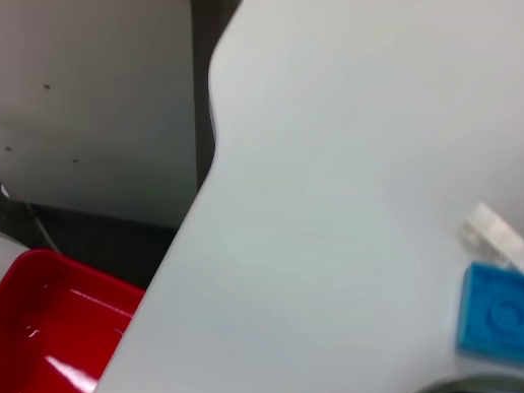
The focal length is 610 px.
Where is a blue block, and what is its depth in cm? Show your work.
Pixel: (508, 316)
Edge pixels: (503, 359), (515, 271)
Span in the image = √((515 − 503)² + (359 − 271)²) = 89 px
Real span ≈ 3.4 cm
Depth = focal length × real span / span in the image = 610 × 3.4 / 89 = 23.3 cm
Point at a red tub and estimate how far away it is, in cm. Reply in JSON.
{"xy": [31, 355], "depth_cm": 75.0}
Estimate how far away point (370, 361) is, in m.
0.23
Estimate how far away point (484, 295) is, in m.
0.23
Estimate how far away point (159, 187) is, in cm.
94.6
